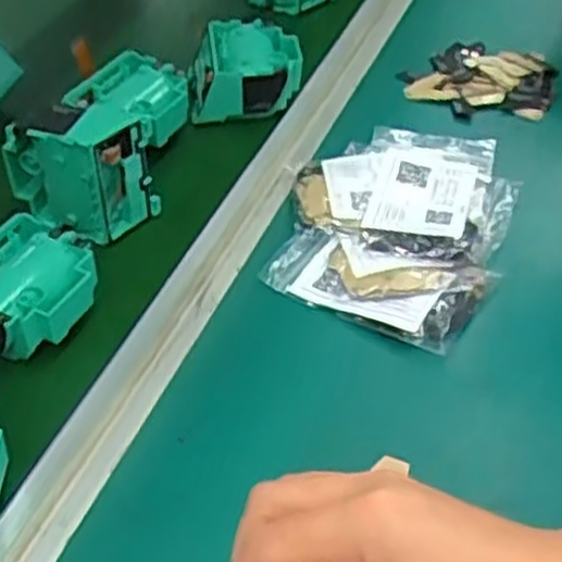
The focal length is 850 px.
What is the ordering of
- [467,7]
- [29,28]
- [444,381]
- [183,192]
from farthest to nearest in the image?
[29,28], [467,7], [183,192], [444,381]

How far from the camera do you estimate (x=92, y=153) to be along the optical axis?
476mm

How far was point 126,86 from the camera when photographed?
1.913 ft

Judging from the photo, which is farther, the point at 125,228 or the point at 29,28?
the point at 29,28

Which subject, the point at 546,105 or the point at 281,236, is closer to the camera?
the point at 281,236

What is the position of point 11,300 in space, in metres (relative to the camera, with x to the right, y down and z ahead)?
(-0.138, 0.010, 0.434)

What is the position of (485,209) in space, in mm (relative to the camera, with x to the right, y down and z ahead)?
(127, -44, 530)

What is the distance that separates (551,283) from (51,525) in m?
0.328

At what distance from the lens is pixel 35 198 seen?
52.0cm

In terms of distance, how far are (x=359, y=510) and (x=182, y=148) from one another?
1.173 ft

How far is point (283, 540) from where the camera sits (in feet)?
0.955

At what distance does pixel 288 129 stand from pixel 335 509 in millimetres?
368

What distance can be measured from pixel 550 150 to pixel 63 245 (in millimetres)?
339

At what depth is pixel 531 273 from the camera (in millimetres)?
519

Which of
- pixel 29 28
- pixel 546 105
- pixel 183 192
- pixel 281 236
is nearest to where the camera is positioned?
pixel 281 236

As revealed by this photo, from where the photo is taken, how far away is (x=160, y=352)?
0.448m

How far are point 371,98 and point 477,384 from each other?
0.823 feet

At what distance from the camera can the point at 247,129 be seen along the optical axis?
61.1 cm

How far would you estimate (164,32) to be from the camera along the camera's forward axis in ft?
3.062

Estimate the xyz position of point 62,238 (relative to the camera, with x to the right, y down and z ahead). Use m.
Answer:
(-0.120, -0.023, 0.468)

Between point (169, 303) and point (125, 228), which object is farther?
point (125, 228)

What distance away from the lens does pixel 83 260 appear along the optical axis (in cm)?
45.9

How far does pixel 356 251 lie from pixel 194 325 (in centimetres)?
10.9
